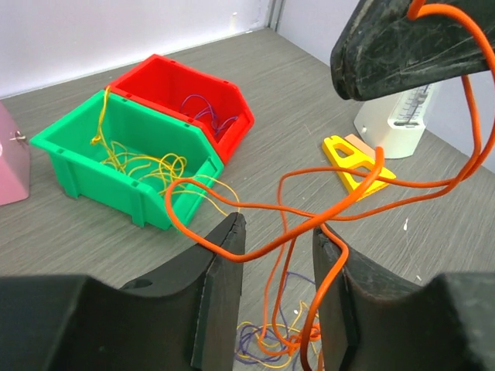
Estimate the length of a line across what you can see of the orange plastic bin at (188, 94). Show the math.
True size: about 18.3 cm
Edge pixels: (137, 65), (245, 134)
Apparent size = sqrt((245 - 137)^2 + (134 - 65)^2) = 128 px
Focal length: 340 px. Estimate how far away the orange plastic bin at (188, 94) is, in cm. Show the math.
Depth = focal length * true size / apparent size = 340 * 18.3 / 128 = 48.6 cm
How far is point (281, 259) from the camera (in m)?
0.42
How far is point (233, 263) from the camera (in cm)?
11.1
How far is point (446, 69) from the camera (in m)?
0.08
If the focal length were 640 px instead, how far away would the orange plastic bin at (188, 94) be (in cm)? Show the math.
Depth = focal length * true size / apparent size = 640 * 18.3 / 128 = 91.5 cm
